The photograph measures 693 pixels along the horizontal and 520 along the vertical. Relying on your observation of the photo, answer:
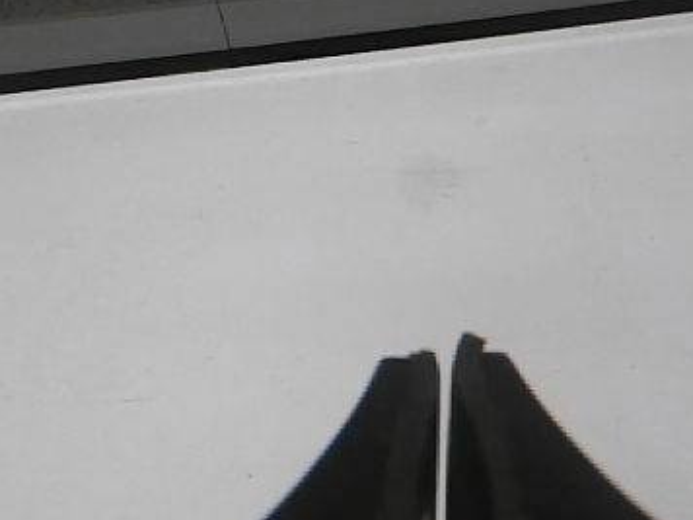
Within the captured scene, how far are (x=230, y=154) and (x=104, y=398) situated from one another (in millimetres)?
174

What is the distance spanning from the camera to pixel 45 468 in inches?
18.22

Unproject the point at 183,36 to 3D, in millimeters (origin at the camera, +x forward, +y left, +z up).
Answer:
(639, 107, 149)

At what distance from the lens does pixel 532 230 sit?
51.6 cm

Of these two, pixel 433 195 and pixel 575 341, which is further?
pixel 433 195

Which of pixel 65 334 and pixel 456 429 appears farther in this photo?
pixel 65 334

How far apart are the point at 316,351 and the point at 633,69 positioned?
0.28 meters

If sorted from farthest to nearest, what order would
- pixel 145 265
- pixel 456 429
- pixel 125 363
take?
pixel 145 265
pixel 125 363
pixel 456 429

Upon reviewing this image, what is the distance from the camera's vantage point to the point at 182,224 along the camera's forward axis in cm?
55.7

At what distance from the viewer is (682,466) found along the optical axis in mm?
413

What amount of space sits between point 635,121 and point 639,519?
0.51 m

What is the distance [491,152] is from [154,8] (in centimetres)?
23.7

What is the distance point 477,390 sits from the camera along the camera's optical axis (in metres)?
0.11

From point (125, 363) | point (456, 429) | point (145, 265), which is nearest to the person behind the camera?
point (456, 429)

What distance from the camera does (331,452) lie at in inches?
3.89

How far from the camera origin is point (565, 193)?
1.742 ft

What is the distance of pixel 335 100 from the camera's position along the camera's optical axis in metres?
0.61

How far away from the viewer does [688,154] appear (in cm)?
53.6

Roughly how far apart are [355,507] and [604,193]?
46.7 centimetres

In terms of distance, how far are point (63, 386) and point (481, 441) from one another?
0.42 meters

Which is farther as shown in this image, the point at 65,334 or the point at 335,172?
the point at 335,172

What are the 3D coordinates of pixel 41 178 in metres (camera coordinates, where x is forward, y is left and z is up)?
(0.599, 0.183, 0.050)

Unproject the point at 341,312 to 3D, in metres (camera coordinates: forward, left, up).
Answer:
(0.499, 0.002, -0.027)
